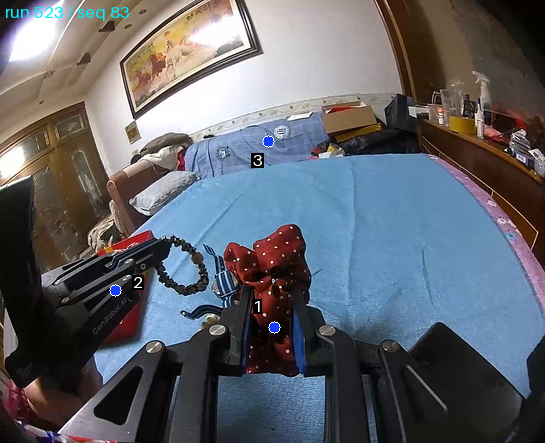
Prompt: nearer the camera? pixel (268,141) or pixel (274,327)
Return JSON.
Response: {"answer": "pixel (274,327)"}

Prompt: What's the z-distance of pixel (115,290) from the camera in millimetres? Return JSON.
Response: {"answer_mm": 99}

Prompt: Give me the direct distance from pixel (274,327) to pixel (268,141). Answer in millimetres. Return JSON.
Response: {"answer_mm": 1691}

